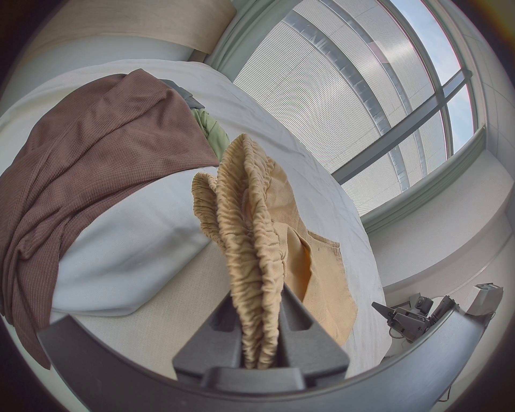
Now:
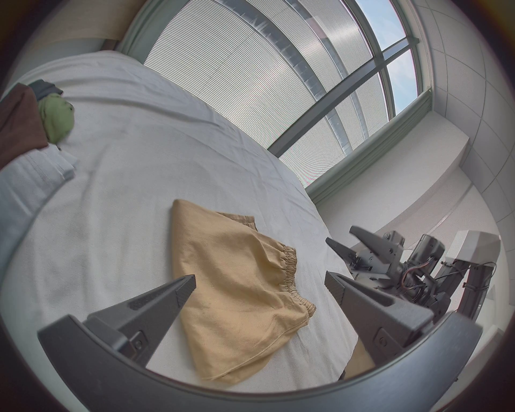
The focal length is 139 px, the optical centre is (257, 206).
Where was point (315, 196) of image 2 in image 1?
[367, 227]
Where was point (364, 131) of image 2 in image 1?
[423, 168]
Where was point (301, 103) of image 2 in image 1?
[367, 136]
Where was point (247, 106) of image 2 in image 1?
[320, 135]
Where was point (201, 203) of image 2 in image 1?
[312, 229]
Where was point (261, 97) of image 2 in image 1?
[333, 128]
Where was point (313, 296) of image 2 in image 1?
[364, 310]
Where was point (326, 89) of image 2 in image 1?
[391, 124]
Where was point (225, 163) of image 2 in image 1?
[316, 194]
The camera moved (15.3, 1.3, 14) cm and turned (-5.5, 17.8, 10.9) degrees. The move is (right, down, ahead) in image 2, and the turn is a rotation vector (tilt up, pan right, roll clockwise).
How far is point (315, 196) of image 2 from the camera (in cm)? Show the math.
Match in image 1: (367, 227)
Lens distortion: too large to triangulate
Depth by eye ≈ 178.9 cm
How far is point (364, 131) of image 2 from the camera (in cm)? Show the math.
Match in image 1: (423, 168)
Lens distortion: too large to triangulate
Depth by eye ≈ 132.3 cm
